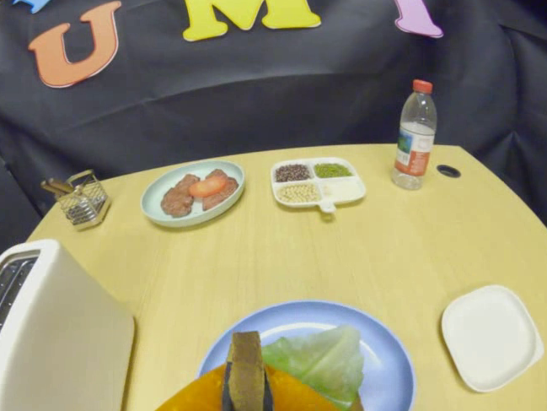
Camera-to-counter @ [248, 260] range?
about 35.5 cm
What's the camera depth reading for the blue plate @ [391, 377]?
about 18.2 cm
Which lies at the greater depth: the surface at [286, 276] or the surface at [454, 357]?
the surface at [286, 276]
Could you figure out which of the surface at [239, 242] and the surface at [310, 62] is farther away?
the surface at [310, 62]
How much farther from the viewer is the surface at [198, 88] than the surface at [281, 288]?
about 32.8 cm
